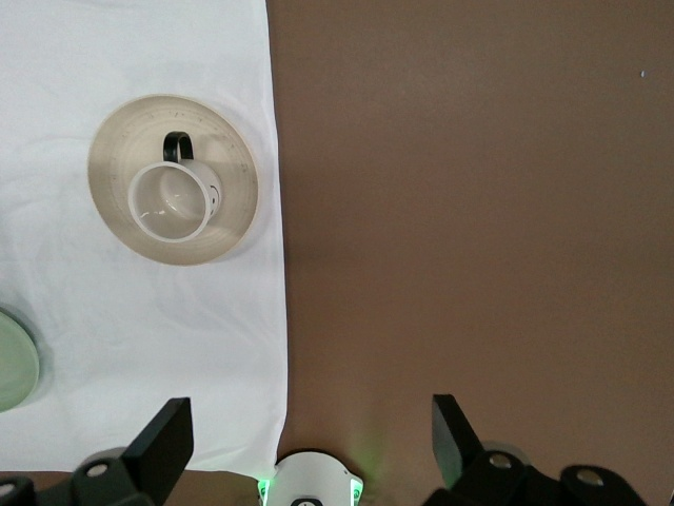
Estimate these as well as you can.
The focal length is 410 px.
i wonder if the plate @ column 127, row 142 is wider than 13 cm Yes.
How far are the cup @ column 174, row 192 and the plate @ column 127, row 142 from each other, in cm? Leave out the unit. 8.5
